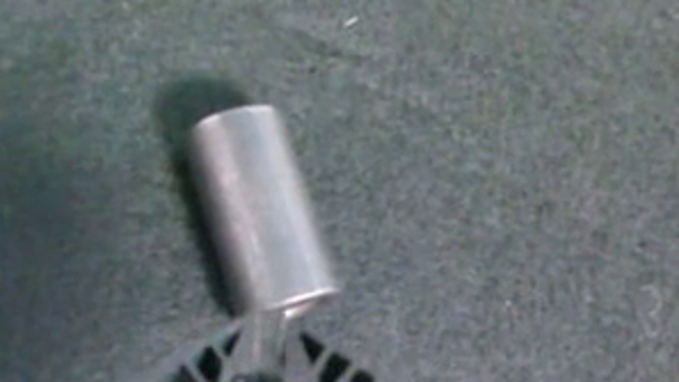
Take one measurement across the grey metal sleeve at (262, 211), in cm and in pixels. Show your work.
True size: about 1.7 cm
Endpoints: (205, 231), (307, 197)
Size in pixels = sqrt((307 - 205)^2 + (231 - 197)^2) = 108 px
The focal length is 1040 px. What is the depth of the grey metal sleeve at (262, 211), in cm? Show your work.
Depth = focal length * true size / size in pixels = 1040 * 1.7 / 108 = 16.4 cm
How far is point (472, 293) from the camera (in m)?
0.182
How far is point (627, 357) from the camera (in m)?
0.189
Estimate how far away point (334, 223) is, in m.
0.177
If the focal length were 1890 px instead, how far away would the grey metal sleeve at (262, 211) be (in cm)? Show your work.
Depth = focal length * true size / size in pixels = 1890 * 1.7 / 108 = 29.8 cm
